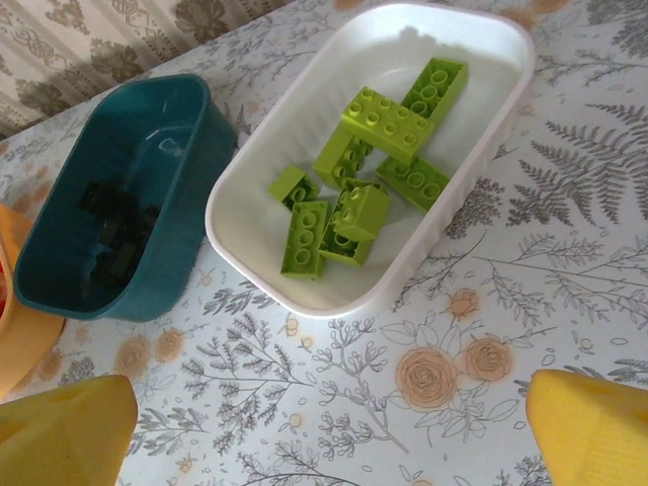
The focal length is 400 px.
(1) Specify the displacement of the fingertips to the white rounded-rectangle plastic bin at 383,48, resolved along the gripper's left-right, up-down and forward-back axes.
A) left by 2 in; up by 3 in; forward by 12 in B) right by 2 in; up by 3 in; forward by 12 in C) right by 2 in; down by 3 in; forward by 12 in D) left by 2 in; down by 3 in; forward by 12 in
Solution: B)
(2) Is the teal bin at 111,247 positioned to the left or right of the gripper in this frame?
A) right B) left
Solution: B)
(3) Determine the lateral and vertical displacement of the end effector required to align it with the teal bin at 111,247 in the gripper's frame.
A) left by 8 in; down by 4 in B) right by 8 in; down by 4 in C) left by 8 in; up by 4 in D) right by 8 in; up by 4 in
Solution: A)
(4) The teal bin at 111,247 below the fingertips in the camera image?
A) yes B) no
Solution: B)
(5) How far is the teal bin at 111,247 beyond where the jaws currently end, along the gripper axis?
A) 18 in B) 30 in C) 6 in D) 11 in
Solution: D)
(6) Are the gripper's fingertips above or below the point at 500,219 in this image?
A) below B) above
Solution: A)
